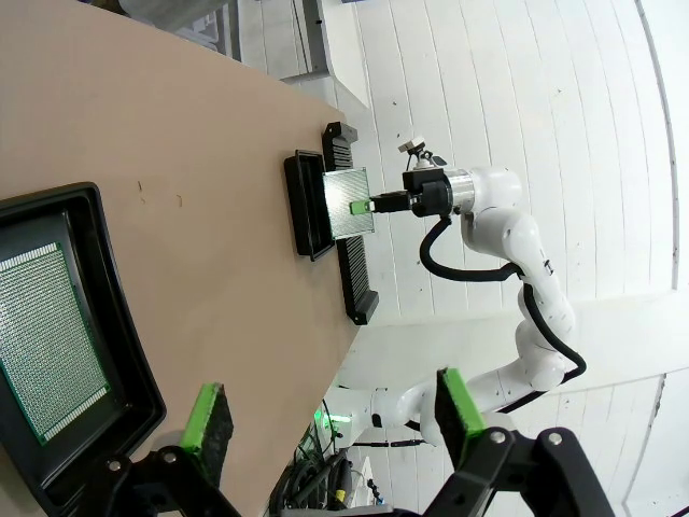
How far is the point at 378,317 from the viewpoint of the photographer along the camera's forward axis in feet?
7.163

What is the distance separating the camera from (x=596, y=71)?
160.6 centimetres

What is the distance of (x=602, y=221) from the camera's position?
1.770 meters

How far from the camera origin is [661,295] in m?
1.734

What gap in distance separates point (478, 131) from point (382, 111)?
507mm

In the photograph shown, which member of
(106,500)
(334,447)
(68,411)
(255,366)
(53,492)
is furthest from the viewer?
(334,447)

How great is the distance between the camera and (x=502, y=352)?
2.029m

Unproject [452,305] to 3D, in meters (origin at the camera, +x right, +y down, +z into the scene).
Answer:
(0.594, 0.227, 2.077)

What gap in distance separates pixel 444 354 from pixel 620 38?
2112 mm

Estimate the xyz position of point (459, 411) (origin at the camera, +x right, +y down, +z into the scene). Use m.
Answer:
(0.036, 0.046, 0.111)

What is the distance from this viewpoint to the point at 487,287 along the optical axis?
6.601 feet

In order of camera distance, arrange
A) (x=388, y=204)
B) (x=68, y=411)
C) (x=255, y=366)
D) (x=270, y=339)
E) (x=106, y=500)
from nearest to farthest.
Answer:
(x=106, y=500), (x=68, y=411), (x=255, y=366), (x=270, y=339), (x=388, y=204)

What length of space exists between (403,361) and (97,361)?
207.0cm

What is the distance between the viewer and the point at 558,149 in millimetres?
1755

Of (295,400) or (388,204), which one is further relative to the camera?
(388,204)

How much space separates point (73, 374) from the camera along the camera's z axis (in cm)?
22.0

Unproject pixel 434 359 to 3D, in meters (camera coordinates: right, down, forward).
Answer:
(0.512, 0.540, 2.133)

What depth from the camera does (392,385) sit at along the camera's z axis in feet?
7.338

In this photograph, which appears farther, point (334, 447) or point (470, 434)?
point (334, 447)

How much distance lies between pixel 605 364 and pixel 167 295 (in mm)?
2372

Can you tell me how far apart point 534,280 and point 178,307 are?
2.003ft

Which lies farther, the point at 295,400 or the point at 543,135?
the point at 543,135

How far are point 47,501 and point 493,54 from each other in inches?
87.33
